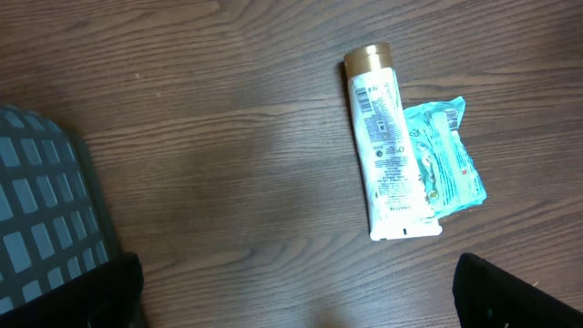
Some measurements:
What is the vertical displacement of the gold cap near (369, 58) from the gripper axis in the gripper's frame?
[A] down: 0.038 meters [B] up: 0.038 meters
[B]
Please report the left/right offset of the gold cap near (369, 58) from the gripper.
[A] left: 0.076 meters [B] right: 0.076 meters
[B]
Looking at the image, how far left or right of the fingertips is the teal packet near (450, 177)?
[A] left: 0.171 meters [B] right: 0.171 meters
[B]
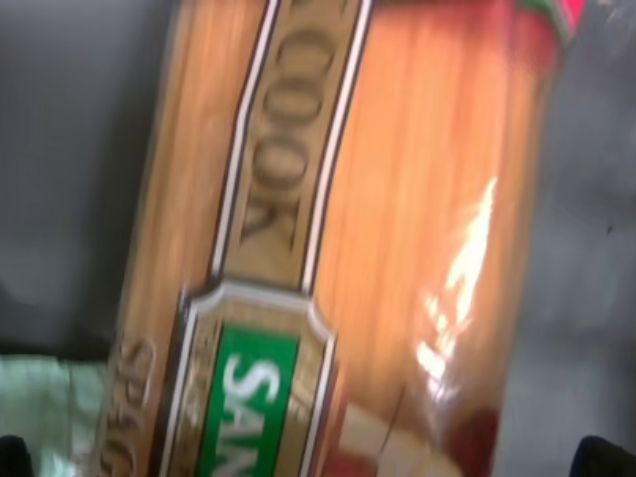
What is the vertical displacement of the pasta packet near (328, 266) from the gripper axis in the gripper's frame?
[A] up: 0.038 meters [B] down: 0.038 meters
[A]
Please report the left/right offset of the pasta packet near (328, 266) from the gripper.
Right: 0.007 meters
